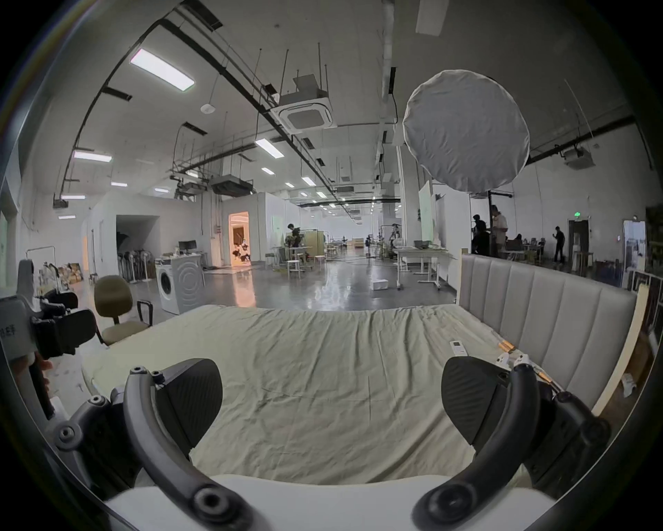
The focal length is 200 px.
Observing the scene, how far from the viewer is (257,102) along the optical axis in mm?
2627

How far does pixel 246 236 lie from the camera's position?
7.57 metres

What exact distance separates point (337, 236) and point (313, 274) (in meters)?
3.03

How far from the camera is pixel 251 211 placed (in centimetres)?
726.0

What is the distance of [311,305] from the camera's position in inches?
114.76

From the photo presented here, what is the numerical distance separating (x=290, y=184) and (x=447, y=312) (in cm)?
851.0

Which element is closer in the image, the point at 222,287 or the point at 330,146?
the point at 222,287

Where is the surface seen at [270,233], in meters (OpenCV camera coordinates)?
(-2.432, -1.267, 7.436)

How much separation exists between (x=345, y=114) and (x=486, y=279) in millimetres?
6683

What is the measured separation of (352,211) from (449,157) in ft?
22.66

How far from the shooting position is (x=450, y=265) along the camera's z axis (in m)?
3.18

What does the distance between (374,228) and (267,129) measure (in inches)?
208.51

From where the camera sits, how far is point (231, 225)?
292.21 inches

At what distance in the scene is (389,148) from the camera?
6.37m

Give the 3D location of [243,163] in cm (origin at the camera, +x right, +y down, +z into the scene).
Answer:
(-364.1, -422.1, 687.1)

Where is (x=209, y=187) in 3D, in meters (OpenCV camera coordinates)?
(-5.100, -3.252, 6.731)

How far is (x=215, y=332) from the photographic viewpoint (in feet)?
3.00

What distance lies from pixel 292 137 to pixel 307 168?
9.682ft

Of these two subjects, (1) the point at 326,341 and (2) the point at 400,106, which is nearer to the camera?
(1) the point at 326,341

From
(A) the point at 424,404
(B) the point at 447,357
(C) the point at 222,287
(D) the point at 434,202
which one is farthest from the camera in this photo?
(C) the point at 222,287

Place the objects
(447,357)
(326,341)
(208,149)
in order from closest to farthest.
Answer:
(447,357), (326,341), (208,149)

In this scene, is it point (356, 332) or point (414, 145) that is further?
point (414, 145)

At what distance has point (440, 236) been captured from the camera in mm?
3637
